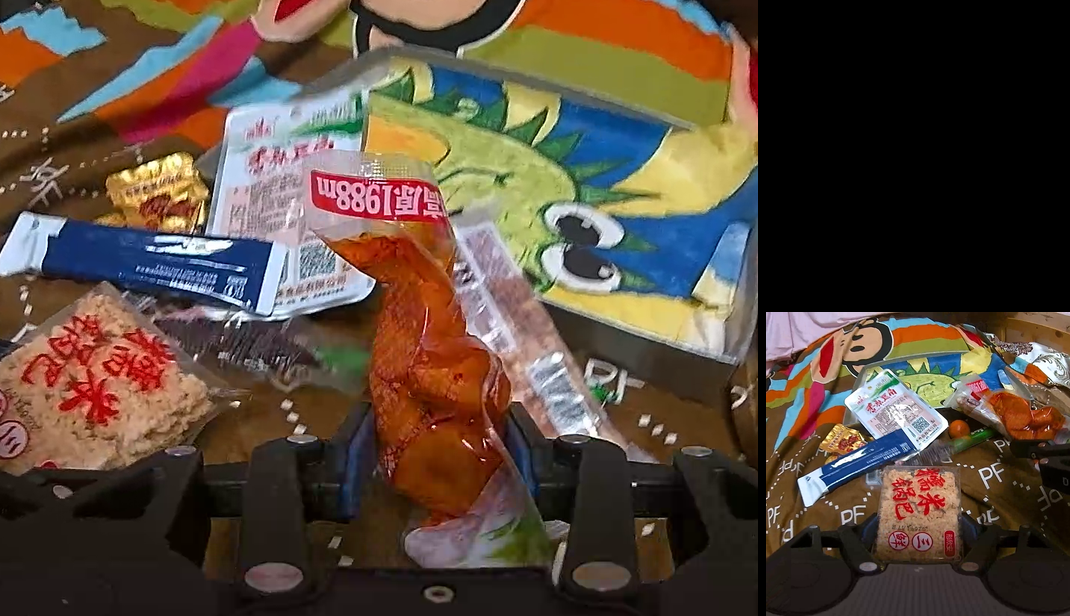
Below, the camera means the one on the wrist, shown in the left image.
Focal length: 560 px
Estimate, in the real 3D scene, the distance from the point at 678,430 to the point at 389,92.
39.2 cm
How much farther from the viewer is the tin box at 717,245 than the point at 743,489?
24.9 cm
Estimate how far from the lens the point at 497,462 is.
11.8 cm
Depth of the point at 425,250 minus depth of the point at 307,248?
-15.0 cm
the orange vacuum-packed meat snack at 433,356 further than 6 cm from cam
yes
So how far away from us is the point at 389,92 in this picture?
48.9 cm
